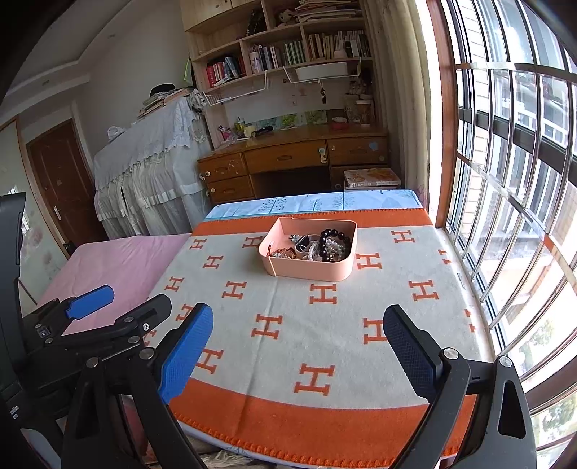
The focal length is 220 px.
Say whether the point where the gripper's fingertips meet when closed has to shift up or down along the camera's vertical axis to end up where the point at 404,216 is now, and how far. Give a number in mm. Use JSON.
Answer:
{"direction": "up", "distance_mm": 117}

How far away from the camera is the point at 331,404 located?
22.9 cm

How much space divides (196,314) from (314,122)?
1755 millimetres

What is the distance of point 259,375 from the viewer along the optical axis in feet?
0.92

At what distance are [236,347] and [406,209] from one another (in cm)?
50.5

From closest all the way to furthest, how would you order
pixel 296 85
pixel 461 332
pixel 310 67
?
pixel 461 332
pixel 310 67
pixel 296 85

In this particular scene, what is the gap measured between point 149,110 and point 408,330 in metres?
2.11

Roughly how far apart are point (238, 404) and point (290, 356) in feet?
0.35

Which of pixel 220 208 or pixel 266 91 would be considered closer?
pixel 220 208

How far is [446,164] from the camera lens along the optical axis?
0.77 meters

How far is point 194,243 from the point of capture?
595 millimetres

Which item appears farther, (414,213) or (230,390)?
(414,213)

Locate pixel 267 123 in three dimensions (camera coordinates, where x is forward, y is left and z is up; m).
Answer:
(1.576, 0.229, 1.008)

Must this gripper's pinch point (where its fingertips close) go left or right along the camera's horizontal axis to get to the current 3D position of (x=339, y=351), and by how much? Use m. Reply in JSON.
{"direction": "right", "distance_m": 0.060}

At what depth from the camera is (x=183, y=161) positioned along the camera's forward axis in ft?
4.36

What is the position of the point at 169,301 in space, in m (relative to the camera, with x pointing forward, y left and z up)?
(0.147, 0.097, -0.041)

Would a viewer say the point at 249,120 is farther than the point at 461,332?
Yes

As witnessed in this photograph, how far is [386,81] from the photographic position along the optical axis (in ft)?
2.85

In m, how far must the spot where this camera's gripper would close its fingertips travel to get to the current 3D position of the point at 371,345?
0.21

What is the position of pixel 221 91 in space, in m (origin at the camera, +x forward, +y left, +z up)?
(1.350, 0.588, 1.229)

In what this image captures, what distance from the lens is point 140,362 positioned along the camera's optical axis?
6.2cm

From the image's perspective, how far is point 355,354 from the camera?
0.28m

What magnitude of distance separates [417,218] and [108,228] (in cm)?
278.9

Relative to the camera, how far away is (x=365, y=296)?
35.3cm

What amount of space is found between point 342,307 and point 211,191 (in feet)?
4.54

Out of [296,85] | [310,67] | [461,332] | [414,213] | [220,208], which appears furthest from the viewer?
[296,85]

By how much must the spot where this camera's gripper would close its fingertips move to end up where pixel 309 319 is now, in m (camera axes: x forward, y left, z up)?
(0.212, -0.021, -0.076)
